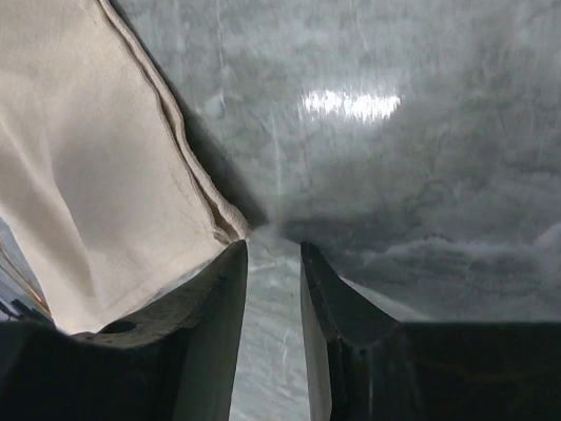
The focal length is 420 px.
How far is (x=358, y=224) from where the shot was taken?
129mm

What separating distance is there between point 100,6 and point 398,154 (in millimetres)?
122

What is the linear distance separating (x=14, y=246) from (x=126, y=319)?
50.0cm

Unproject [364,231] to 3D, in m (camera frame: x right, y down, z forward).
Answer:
(0.026, 0.007, 0.129)

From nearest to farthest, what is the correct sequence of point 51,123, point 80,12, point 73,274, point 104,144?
point 80,12 < point 104,144 < point 51,123 < point 73,274

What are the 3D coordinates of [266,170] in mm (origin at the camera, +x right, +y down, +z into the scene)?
(-5, -14, 143)

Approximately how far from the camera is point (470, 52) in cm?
8.4

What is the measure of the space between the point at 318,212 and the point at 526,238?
61mm

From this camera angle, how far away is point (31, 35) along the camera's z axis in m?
0.179

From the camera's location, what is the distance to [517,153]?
0.089 meters

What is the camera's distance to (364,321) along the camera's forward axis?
8.0 centimetres

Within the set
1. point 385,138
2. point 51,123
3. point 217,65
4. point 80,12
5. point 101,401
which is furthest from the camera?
point 51,123

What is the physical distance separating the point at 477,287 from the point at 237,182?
88 millimetres

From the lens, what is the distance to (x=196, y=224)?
0.587 ft

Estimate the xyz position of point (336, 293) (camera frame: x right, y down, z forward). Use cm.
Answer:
(1.3, 1.9, 9.6)

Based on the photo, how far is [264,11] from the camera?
11.0 cm

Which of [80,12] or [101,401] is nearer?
[101,401]

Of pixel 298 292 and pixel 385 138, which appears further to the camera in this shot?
pixel 298 292

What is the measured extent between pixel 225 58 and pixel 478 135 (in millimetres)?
78

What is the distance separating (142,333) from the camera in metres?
0.071

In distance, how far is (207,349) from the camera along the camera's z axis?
0.084 meters

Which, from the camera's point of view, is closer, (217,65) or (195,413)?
(195,413)

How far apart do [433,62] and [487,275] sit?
0.058 metres
